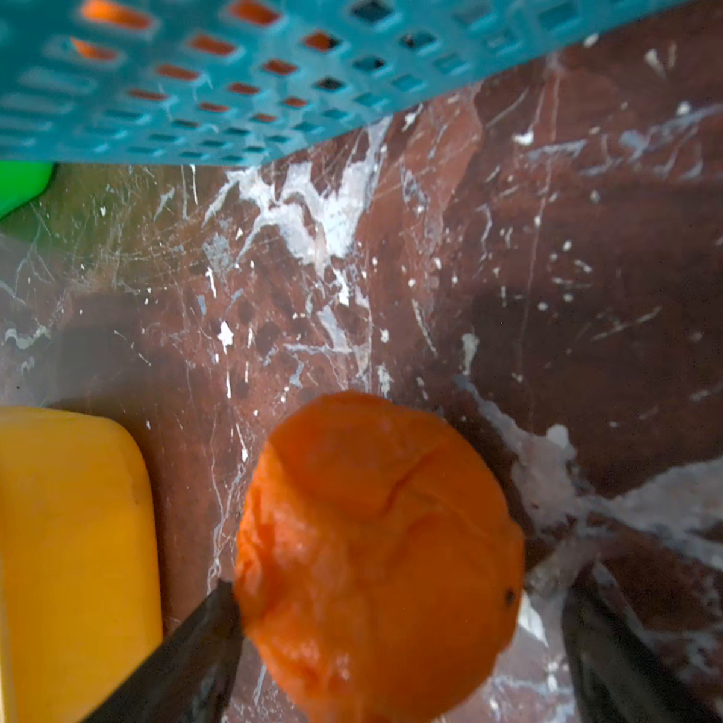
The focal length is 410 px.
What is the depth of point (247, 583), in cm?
8.7
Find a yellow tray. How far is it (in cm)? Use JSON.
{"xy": [56, 470], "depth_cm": 17.6}
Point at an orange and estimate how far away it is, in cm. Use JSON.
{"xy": [382, 543], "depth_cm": 7.9}
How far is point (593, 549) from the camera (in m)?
0.09
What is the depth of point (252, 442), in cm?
16.2
